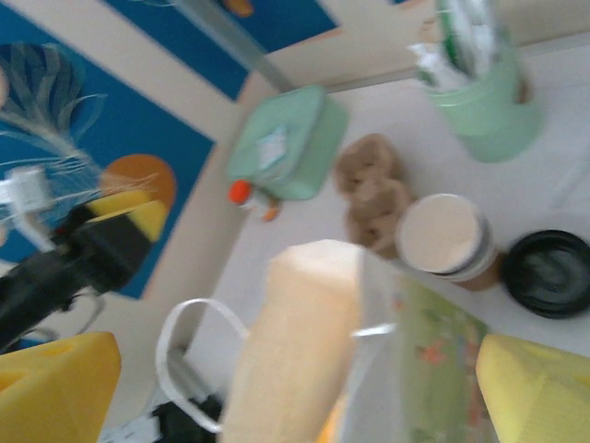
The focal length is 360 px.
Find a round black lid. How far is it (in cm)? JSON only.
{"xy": [550, 271], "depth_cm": 38.2}
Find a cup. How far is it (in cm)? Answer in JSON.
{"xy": [449, 238], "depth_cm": 37.3}
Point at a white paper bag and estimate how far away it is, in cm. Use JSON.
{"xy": [323, 370], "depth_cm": 30.2}
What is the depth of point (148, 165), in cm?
79.0
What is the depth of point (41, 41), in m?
0.647
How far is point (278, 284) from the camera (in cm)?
33.3
